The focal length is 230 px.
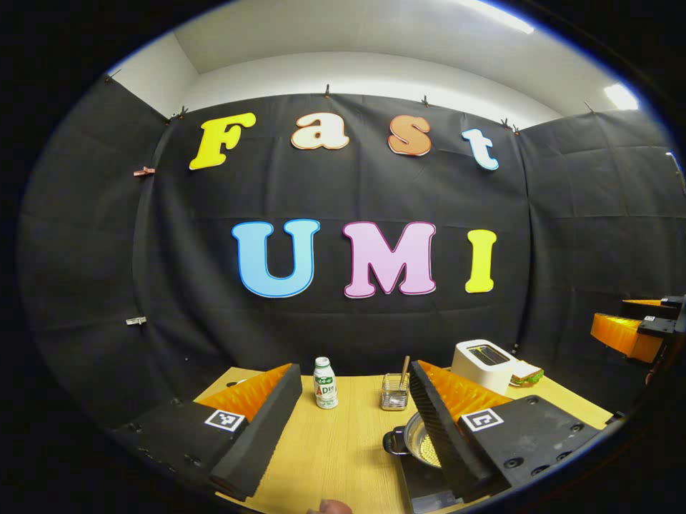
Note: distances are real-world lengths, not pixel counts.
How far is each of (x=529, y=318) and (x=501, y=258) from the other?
1.206 feet

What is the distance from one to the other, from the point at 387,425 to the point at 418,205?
0.824 m

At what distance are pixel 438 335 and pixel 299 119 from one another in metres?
1.158

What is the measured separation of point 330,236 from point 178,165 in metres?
0.819

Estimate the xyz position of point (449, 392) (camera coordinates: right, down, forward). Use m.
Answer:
(0.053, 0.078, 0.087)

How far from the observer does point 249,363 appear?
76.5cm

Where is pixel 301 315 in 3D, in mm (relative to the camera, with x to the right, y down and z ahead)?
(-151, 242, 796)

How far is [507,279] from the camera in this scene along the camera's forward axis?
801mm

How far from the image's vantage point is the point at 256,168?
78.4cm

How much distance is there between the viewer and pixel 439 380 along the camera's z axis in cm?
10.3

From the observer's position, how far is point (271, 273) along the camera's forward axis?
2.584 feet

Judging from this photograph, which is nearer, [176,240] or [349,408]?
[349,408]

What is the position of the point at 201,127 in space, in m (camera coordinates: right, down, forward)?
(-0.696, -0.711, 0.772)

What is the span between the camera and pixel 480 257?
80.0cm

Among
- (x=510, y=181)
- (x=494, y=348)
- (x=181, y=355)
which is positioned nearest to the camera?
(x=494, y=348)

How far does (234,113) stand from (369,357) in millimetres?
1354

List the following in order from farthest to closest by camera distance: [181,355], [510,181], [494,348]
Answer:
1. [510,181]
2. [181,355]
3. [494,348]

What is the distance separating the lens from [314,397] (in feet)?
1.934

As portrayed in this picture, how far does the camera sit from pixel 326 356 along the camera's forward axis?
795mm

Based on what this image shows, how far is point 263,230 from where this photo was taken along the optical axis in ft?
2.574

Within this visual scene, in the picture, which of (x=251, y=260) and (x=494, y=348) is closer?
(x=494, y=348)

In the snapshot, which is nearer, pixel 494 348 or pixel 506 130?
pixel 494 348

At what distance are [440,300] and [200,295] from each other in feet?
3.053
